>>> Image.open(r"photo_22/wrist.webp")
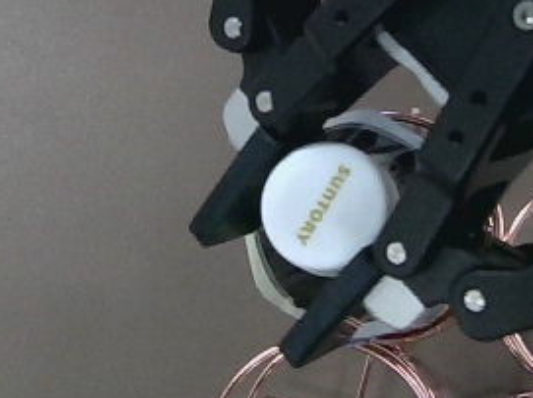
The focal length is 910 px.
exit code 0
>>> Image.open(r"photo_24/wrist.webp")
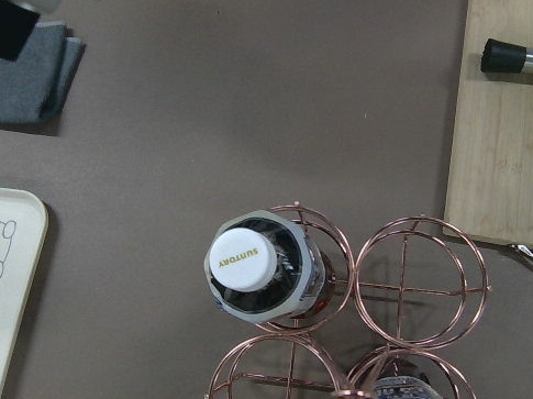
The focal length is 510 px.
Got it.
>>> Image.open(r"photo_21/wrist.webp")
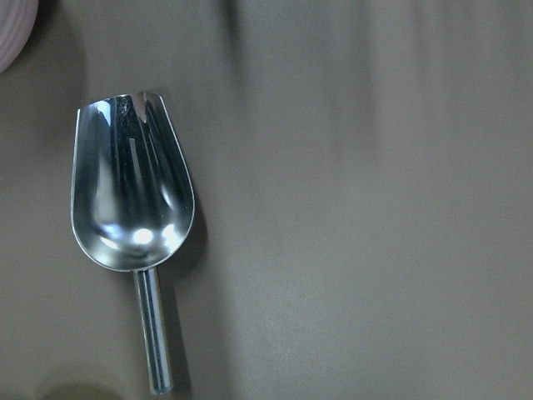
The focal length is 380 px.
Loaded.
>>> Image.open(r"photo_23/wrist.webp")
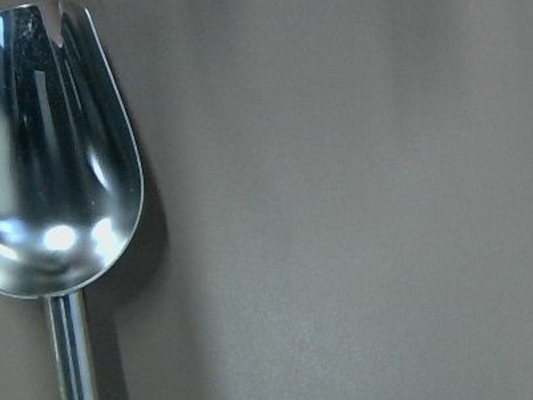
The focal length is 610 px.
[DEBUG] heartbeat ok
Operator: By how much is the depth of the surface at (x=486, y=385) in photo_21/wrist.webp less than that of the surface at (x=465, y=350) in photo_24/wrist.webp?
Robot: 86mm.
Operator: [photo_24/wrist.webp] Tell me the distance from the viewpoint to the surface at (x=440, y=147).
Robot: 502mm.
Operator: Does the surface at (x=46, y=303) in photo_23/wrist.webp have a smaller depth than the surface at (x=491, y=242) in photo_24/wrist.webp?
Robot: Yep.
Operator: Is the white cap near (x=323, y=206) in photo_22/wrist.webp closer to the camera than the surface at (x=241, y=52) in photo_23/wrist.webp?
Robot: Yep.
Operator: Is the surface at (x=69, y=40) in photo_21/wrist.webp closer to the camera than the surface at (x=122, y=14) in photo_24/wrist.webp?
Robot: Yep.
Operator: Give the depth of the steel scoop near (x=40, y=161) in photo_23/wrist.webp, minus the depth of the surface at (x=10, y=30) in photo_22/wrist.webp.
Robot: -214mm.
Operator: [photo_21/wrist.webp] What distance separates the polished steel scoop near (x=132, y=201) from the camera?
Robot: 313mm.
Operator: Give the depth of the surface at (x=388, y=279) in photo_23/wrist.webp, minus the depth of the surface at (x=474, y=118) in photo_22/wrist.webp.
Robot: 166mm.
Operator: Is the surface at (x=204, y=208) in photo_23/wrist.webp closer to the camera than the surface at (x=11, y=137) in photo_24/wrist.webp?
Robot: Yep.
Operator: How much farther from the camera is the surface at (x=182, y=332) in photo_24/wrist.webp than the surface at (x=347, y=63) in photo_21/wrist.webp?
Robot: 137mm.
